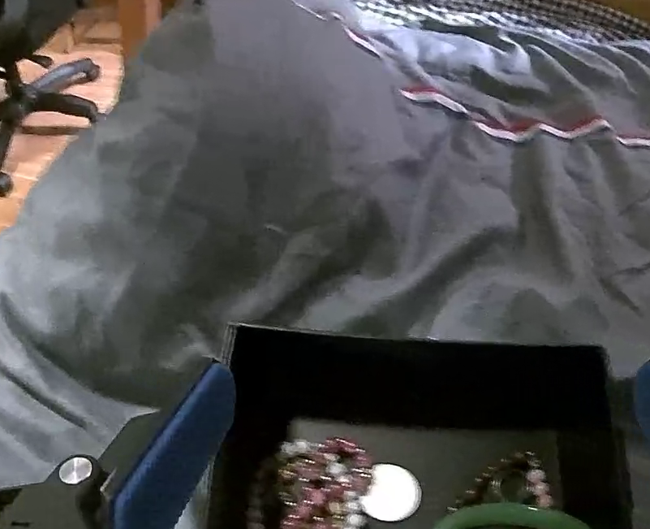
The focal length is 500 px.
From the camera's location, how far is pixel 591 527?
7.10 inches

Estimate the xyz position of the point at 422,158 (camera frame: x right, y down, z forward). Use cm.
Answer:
(6.6, -7.3, 33.5)

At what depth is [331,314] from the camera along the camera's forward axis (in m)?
0.274

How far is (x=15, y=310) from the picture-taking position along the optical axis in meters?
0.209

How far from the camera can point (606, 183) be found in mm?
331

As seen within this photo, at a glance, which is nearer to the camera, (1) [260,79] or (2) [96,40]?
(1) [260,79]

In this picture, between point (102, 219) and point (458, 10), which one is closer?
point (102, 219)

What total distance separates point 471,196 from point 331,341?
17.6cm

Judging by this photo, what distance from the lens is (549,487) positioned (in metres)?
0.219

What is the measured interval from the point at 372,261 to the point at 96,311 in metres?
0.155

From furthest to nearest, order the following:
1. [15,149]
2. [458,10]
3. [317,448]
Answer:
[15,149] > [458,10] > [317,448]

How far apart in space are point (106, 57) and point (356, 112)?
5.742 ft

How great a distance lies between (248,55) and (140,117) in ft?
0.219

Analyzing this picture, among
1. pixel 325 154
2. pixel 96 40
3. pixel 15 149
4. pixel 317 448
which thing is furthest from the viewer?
pixel 96 40

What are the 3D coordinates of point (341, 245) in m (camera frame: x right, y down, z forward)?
(0.009, -0.010, 0.276)

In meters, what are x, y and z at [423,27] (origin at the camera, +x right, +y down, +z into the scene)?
(0.105, -0.275, 0.528)

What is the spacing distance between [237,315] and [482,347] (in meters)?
0.124

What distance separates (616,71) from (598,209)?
229 mm

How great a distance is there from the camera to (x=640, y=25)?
0.582m

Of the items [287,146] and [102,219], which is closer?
[102,219]

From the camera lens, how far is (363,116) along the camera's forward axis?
0.297 m

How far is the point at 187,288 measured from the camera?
0.235 meters

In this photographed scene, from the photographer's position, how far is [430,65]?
0.439 meters
